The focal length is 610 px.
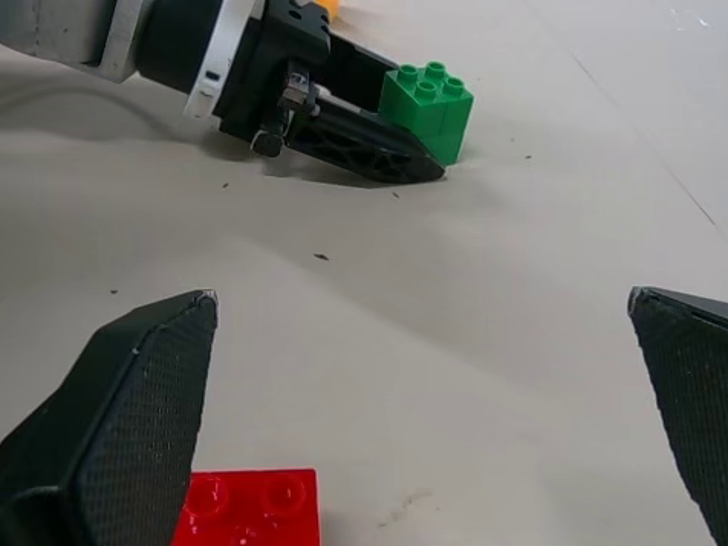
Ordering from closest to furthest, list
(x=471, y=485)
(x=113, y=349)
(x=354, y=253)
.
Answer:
(x=113, y=349) < (x=471, y=485) < (x=354, y=253)

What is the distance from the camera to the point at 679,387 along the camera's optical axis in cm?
8.9

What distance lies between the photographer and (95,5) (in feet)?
0.711

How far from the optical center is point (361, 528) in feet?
0.534

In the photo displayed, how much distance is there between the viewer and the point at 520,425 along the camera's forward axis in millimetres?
188

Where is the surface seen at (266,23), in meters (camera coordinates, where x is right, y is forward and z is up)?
(-0.037, 0.227, 0.095)

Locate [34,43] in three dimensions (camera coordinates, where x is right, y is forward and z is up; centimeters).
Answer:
(-12.2, 21.9, 8.5)

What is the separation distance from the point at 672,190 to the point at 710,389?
252mm

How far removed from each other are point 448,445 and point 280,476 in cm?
6.4

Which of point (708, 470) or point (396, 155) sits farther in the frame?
point (396, 155)

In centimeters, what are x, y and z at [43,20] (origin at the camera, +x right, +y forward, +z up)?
(-11.7, 21.4, 9.2)

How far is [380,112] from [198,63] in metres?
0.084

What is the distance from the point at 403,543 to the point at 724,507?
0.099m

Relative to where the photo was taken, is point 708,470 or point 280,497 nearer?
point 708,470

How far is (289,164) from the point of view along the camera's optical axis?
0.265 meters

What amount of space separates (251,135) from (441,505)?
16.6 cm

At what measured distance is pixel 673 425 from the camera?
91mm

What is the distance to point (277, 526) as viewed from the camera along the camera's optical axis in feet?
0.426

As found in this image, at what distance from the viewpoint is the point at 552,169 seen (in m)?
0.296

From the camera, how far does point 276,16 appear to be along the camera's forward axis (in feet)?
0.746

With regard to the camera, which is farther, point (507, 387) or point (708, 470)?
point (507, 387)

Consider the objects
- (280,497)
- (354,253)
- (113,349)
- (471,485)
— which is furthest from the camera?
(354,253)

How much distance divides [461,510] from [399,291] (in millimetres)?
81
